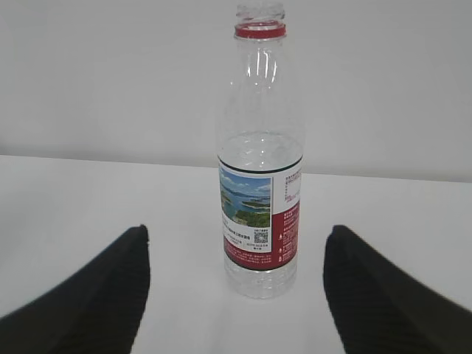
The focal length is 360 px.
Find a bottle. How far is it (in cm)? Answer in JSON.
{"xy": [259, 123], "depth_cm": 23.7}
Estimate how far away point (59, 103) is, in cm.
50.6
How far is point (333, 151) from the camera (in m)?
0.478
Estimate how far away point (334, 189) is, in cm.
44.3
